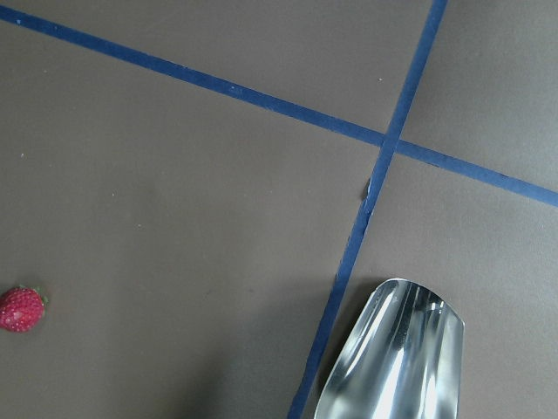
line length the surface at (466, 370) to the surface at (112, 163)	31.4 centimeters.
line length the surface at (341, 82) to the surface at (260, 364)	22.2 centimeters.
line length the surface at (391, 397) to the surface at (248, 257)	14.3 centimeters.
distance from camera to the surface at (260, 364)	31.1 centimeters.
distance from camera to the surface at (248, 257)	30.6 centimeters.
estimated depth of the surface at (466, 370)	31.3 centimeters.
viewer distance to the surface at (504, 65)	29.6 centimeters.
